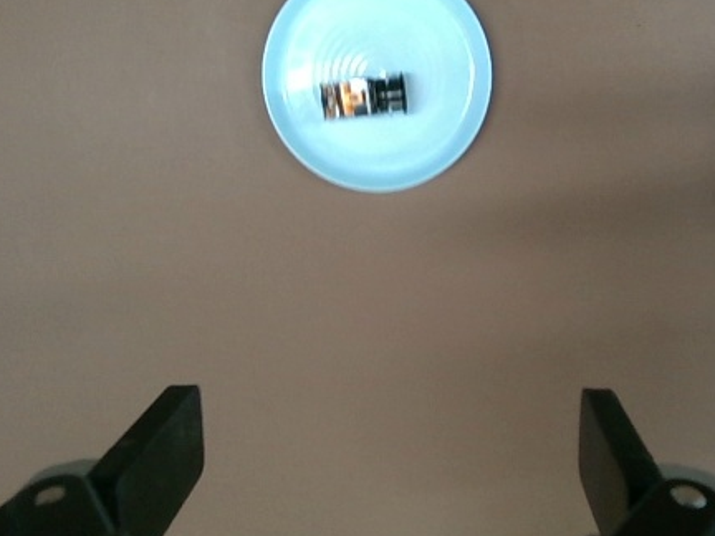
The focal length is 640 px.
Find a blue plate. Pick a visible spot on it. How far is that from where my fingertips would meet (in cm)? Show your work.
Where the fingertips would meet: pixel (391, 423), depth ~ 16.4 cm
Blue plate: pixel (369, 17), depth ~ 52.3 cm
Forward = object depth - fingertip depth = 52.3 - 16.4 = 35.9 cm
Right of the fingertips ~ -4.0 cm
Down from the fingertips ~ -19.5 cm
Total distance = sqrt(forward**2 + right**2 + down**2) = sqrt(35.9**2 + (-4.0)**2 + (-19.5)**2) = 41.0 cm
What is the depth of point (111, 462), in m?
0.12
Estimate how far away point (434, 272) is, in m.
0.56
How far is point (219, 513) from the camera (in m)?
0.59
